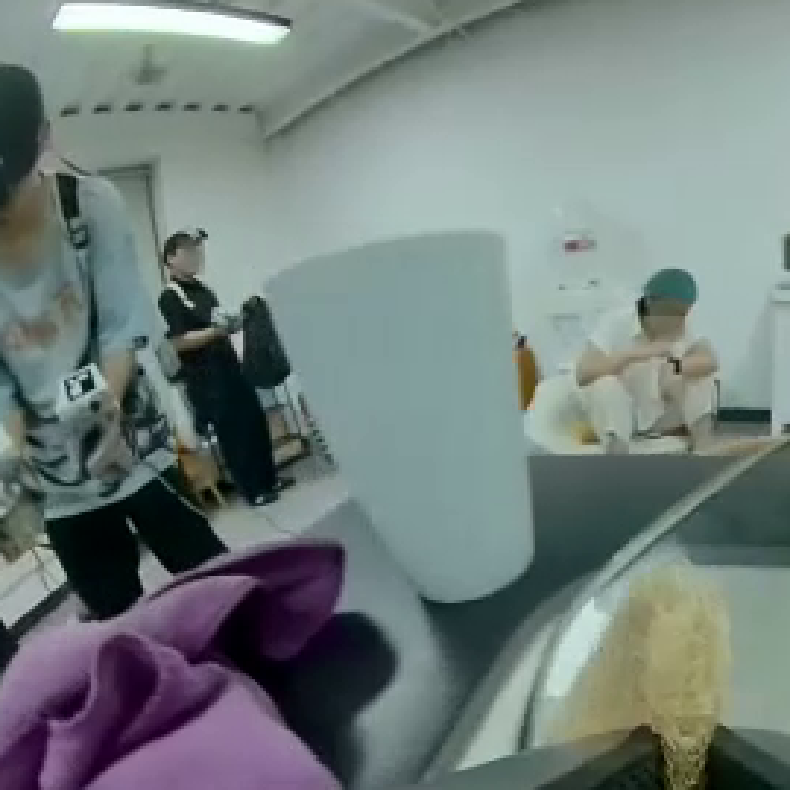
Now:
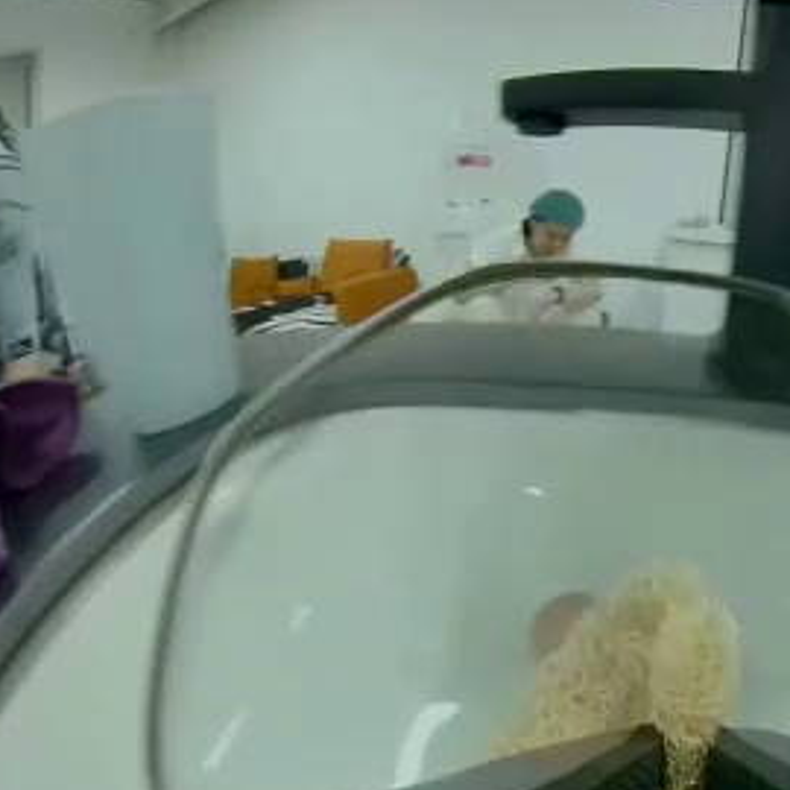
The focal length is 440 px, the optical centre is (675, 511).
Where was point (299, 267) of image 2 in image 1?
hidden
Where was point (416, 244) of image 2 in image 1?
[532, 326]
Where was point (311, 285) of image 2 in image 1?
hidden
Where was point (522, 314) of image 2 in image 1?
[648, 393]
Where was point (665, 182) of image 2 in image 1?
[762, 247]
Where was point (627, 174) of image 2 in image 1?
[725, 243]
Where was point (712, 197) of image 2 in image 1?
out of view
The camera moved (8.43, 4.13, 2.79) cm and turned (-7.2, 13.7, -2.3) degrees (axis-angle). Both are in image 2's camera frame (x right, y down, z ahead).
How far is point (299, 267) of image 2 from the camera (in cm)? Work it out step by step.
Match in image 1: hidden, so can't triangulate
Depth ≈ 213.5 cm
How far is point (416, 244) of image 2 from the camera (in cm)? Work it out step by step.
Match in image 1: (532, 326)
Lens distortion: too large to triangulate
Depth ≈ 218.7 cm
